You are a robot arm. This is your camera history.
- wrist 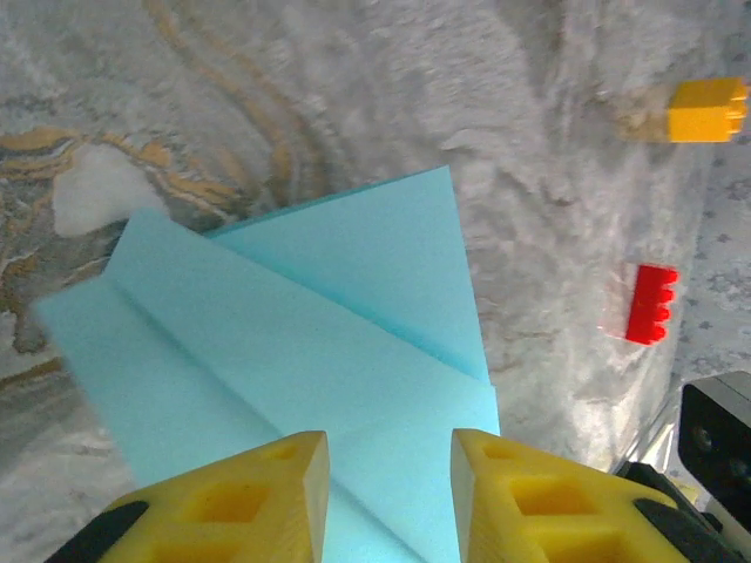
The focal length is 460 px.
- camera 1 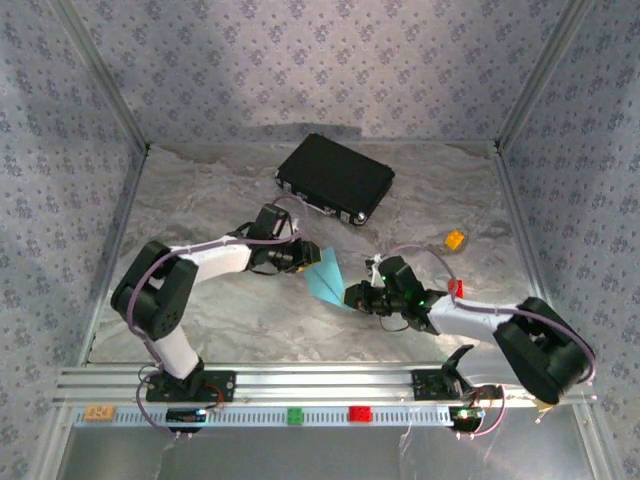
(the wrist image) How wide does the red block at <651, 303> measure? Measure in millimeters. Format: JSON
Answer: {"estimate_mm": 34}
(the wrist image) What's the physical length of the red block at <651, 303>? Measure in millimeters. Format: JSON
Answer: {"estimate_mm": 64}
